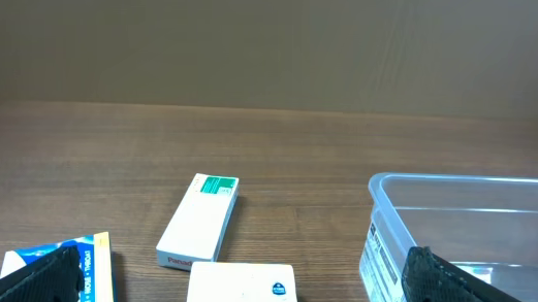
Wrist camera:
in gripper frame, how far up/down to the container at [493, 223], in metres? Down: 0.121 metres.
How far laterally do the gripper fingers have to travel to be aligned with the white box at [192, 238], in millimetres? Left: 46 millimetres.
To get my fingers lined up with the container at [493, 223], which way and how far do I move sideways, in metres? Right: 0.224 metres.
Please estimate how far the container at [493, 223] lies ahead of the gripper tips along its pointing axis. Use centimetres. 16.6 centimetres.
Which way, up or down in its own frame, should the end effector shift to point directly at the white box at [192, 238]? Down.
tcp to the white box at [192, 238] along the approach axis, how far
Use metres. 0.162 metres.
